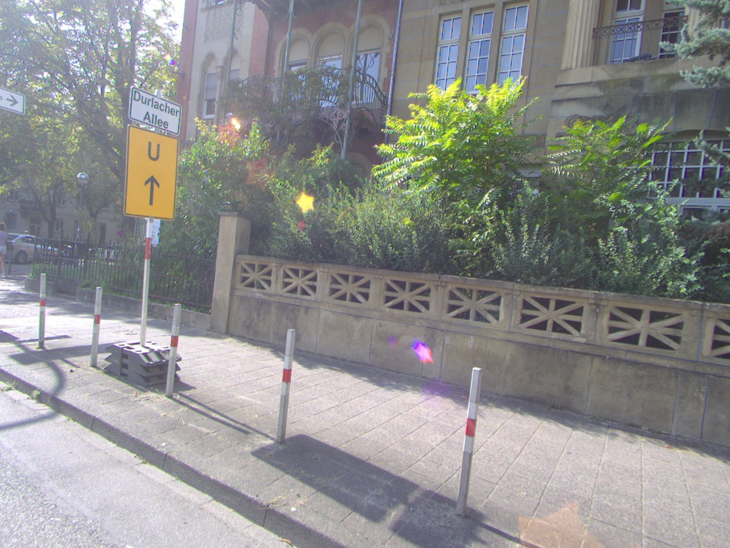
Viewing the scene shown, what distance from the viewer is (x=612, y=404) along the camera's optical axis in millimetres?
5119

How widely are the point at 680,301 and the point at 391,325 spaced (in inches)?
131

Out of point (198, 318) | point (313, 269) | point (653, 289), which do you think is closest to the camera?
point (653, 289)

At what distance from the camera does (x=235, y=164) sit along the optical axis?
809 centimetres

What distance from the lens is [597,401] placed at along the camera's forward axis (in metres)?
5.18

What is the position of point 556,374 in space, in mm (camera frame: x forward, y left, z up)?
(5369, -2247, -1138)

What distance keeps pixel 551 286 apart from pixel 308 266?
11.4ft

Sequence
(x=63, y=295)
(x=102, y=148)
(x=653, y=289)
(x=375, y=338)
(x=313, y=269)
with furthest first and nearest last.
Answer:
(x=102, y=148) > (x=63, y=295) > (x=313, y=269) > (x=375, y=338) > (x=653, y=289)

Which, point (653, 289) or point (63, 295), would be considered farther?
point (63, 295)

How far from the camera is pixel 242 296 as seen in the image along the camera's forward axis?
766 cm

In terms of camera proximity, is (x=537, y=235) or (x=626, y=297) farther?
(x=537, y=235)

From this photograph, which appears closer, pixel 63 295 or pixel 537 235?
pixel 537 235

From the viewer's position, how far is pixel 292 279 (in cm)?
789

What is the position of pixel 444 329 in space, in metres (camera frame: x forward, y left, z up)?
(6.02, -1.05, -0.70)

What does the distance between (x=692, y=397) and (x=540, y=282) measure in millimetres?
1852

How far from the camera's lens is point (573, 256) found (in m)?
5.69

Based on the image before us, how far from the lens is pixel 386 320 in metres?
6.41

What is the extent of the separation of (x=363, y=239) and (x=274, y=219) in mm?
2221

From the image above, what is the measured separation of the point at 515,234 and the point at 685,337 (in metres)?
2.19

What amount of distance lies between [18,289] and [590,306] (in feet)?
42.0

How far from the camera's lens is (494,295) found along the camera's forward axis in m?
5.88

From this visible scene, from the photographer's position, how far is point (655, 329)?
16.5ft

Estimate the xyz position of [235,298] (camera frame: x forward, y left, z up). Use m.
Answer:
(7.73, 2.26, -0.41)
